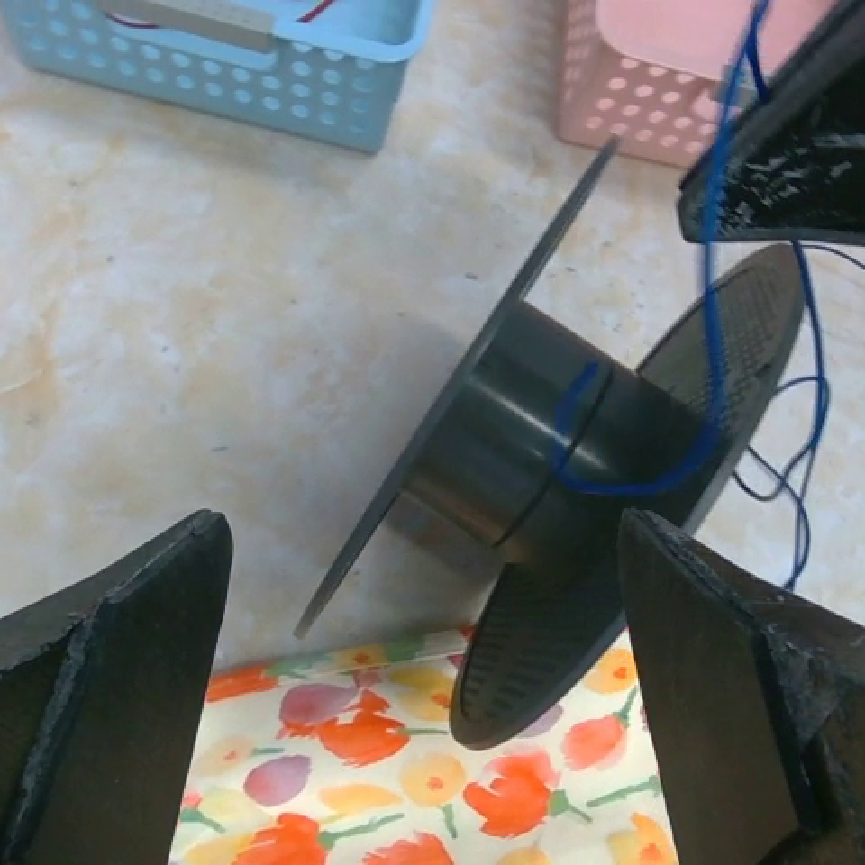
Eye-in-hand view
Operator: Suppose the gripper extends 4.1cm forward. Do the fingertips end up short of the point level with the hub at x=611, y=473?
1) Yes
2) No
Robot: 1
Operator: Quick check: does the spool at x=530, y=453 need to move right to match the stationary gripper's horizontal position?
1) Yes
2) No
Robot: 2
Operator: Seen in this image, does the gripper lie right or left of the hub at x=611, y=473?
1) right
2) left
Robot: 2
